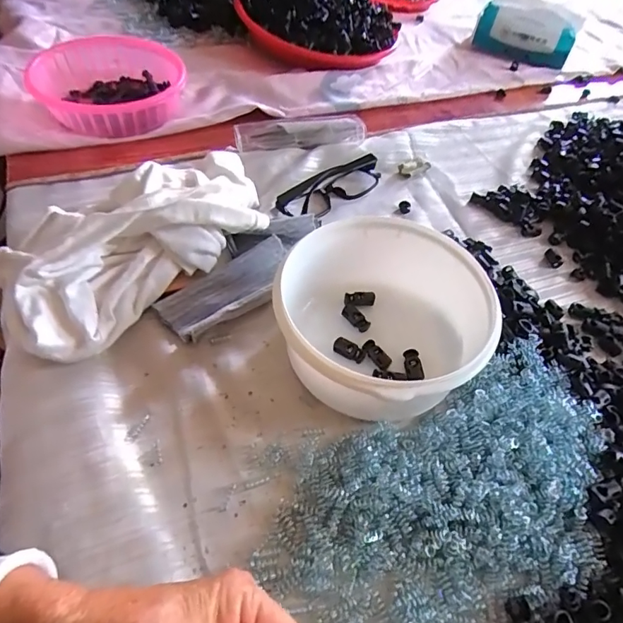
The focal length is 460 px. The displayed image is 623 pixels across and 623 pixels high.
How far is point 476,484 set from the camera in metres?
0.30

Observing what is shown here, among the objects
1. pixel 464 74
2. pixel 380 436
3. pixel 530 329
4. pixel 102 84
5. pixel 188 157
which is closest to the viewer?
pixel 380 436

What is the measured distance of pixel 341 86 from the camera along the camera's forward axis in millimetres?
696

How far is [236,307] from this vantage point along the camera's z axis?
1.261ft

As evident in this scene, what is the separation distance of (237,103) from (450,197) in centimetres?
30.2

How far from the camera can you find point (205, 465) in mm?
325

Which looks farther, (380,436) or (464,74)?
(464,74)

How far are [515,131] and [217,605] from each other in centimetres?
65.5

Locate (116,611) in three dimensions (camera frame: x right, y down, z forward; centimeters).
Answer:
(-8.6, 13.2, 20.7)

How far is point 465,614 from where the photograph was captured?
0.897ft

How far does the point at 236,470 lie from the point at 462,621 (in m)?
0.17

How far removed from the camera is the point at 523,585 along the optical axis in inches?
11.08

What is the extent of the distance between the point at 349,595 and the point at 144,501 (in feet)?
0.46

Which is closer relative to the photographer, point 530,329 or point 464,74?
point 530,329

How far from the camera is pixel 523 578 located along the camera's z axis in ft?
0.93

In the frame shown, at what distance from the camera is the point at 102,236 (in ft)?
1.27

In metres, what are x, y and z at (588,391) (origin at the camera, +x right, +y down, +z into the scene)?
(0.216, 0.063, 0.353)

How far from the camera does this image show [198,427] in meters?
0.34

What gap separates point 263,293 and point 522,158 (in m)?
0.41

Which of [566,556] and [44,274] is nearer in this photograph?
[566,556]

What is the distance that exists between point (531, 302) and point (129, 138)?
1.627 ft

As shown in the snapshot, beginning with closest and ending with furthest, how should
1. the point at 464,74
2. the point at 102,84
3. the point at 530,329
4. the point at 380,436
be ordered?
the point at 380,436 < the point at 530,329 < the point at 102,84 < the point at 464,74

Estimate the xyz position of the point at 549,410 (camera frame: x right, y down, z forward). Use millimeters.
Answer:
(175, 73, 335)
